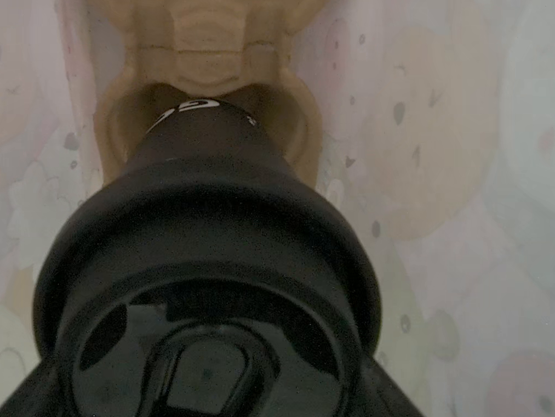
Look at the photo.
Q: Need depth of the spot at (220, 57) from the camera.
A: 0.130m.
Q: What's the distance from my viewpoint to the spot at (319, 201)?
A: 0.084m.
Q: Let me know the depth of the spot at (372, 362).
A: 0.096m.
Q: From where this photo was taken, how far away is the spot at (86, 220)?
A: 0.073m.
Q: Kindly provide the distance between the spot at (86, 220) and the spot at (220, 57).
A: 0.082m.
Q: Please identify which of the spot at (142, 19) and the spot at (42, 289) is nearest the camera.
A: The spot at (42, 289).
Q: How much is the distance from the spot at (142, 19) to the spot at (372, 362)?
A: 0.122m.
Q: From the camera, how far is the spot at (137, 378)?
A: 0.078m.
